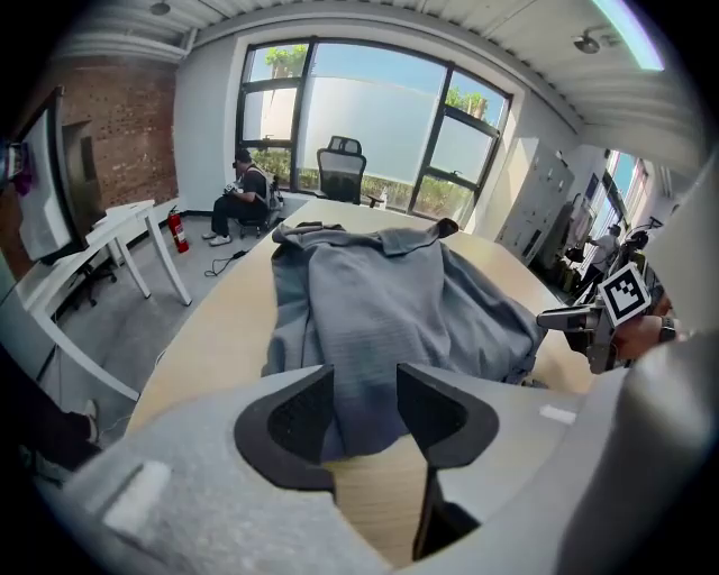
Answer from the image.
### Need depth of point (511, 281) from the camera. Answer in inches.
17.7 inches

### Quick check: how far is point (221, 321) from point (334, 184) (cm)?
171.4 centimetres

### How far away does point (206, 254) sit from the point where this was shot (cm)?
134.8 centimetres

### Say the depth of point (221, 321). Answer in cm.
17.9 centimetres

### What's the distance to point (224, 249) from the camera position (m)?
1.456 metres

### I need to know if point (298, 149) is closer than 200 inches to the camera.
yes

